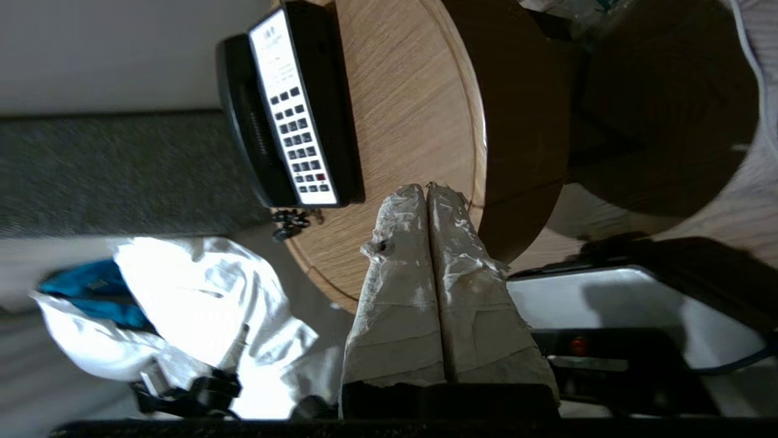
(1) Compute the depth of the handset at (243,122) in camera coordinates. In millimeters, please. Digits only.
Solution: 450
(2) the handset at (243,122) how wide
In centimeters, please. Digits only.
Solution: 4.5
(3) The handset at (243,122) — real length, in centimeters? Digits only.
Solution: 19.2
